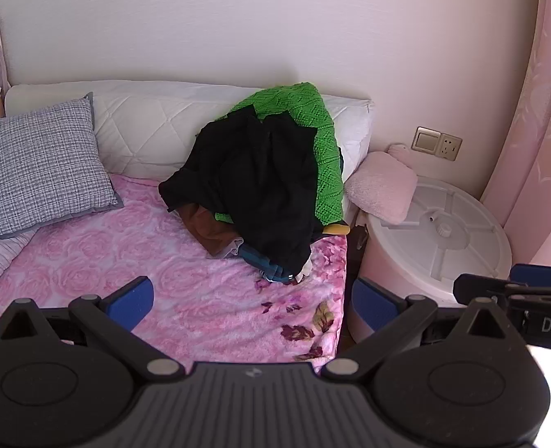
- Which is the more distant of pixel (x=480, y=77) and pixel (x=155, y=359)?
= pixel (x=480, y=77)
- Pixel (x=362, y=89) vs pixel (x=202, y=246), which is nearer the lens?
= pixel (x=202, y=246)
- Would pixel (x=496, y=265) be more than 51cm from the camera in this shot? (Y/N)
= Y
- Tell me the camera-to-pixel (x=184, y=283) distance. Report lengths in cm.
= 61.6
